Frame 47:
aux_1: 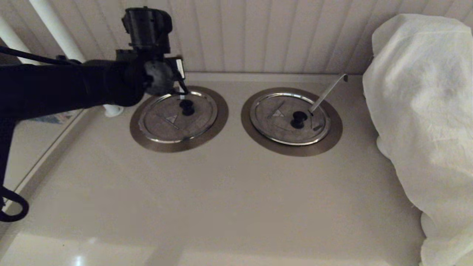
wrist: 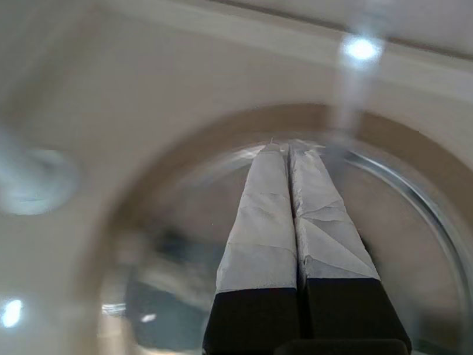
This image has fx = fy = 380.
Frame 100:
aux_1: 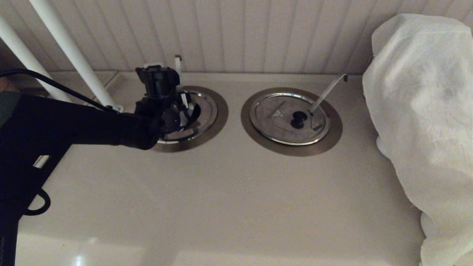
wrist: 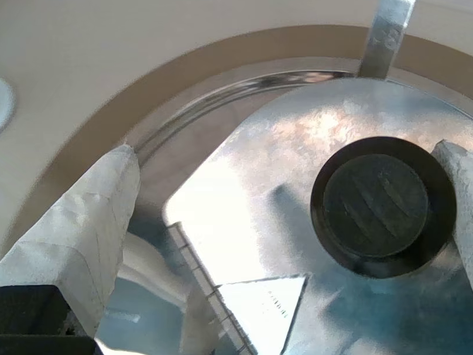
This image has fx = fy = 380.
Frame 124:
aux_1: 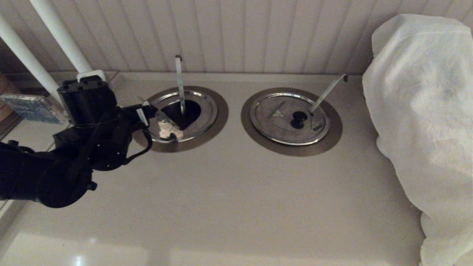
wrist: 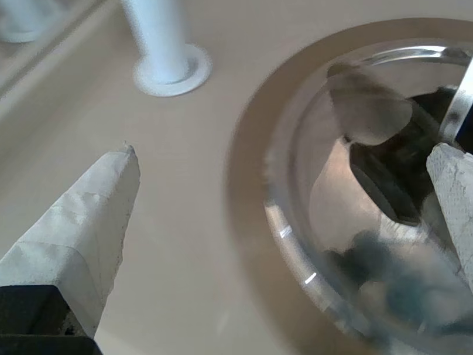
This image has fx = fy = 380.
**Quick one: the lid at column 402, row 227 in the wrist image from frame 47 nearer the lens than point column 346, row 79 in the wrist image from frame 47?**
yes

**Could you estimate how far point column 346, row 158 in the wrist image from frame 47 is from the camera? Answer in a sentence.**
That's 11.5 inches.

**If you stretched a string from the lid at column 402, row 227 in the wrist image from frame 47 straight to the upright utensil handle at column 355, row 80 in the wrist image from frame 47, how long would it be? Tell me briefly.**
roughly 5.4 inches

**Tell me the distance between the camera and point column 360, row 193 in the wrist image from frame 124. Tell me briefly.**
About 9.5 inches.

